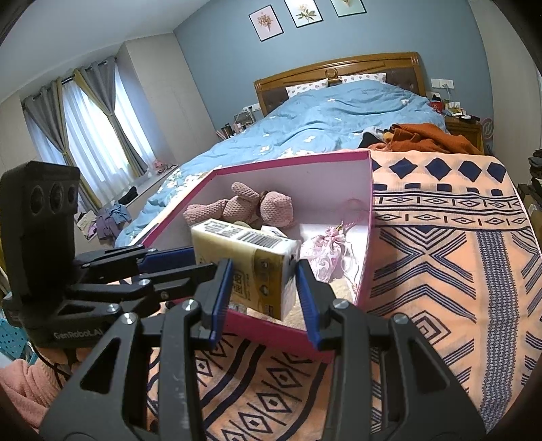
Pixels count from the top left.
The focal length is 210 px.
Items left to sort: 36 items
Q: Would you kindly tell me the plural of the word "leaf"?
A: Leaves
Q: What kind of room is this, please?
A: A bedroom
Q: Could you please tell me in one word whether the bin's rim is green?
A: Pink
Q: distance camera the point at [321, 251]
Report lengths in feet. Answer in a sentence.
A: Along the camera's viewing axis, the point at [321, 251] is 0.8 feet out.
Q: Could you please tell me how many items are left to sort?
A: There are 36 items left to sort.
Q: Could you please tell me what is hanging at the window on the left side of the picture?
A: Grey curtains
